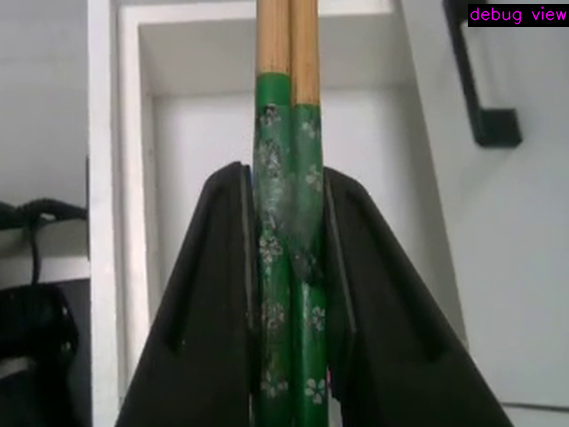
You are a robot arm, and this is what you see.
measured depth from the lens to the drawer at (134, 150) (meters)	0.455
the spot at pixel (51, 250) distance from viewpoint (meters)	0.724
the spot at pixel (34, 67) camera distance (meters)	0.998
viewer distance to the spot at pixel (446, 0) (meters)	0.342
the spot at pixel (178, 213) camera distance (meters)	0.580
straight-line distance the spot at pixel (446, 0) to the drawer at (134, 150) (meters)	0.256
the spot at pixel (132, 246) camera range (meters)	0.436
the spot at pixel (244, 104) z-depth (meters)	0.601
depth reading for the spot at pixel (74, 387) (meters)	0.715
